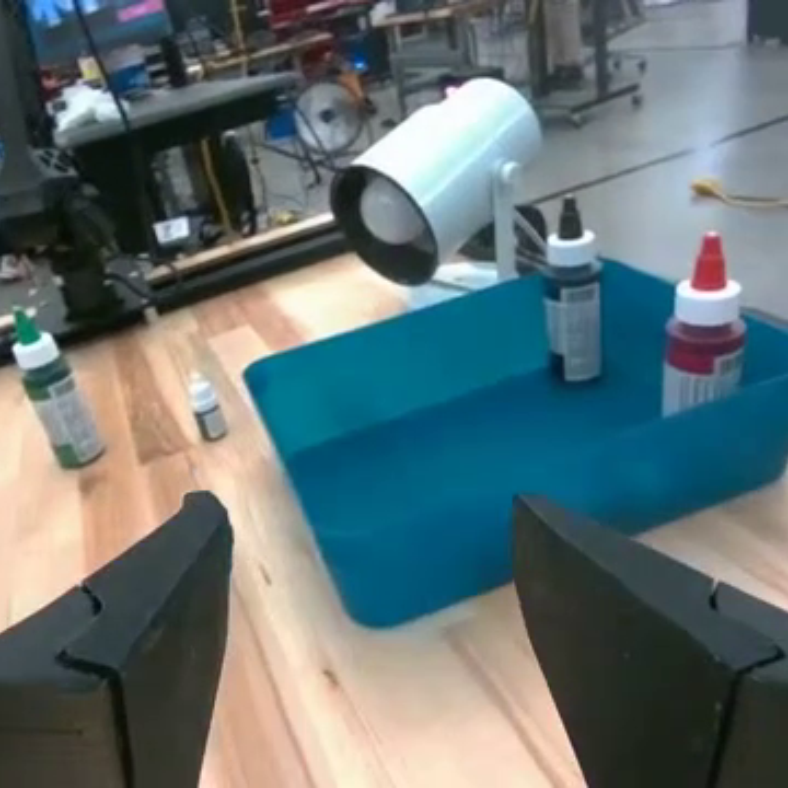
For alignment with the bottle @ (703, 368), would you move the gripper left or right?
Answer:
right
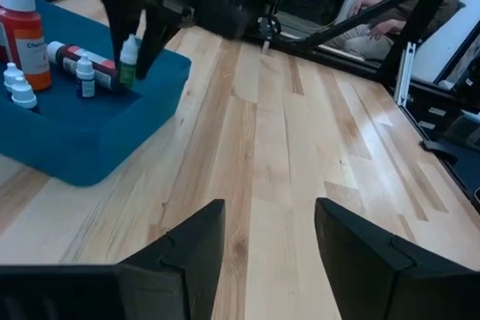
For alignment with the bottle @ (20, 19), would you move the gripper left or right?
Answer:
left
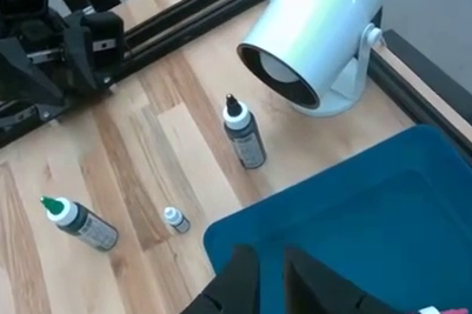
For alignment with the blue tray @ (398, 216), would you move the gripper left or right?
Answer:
right
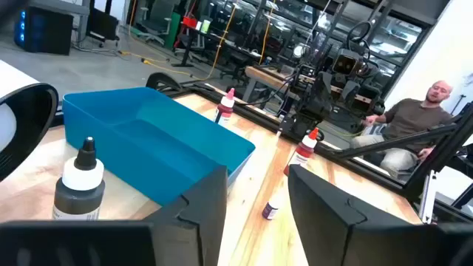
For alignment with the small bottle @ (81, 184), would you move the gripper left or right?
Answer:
left
